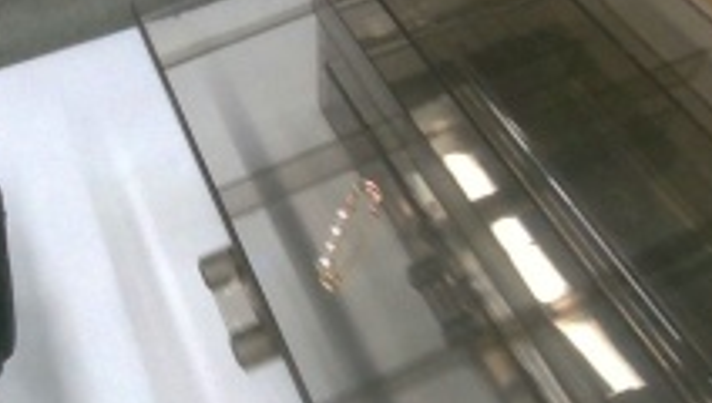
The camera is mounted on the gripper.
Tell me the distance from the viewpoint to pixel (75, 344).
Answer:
Around 10.9 inches
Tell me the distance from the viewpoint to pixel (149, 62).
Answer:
Around 14.1 inches
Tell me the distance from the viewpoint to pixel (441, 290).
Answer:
Around 11.6 inches
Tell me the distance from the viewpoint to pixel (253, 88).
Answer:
Around 13.8 inches
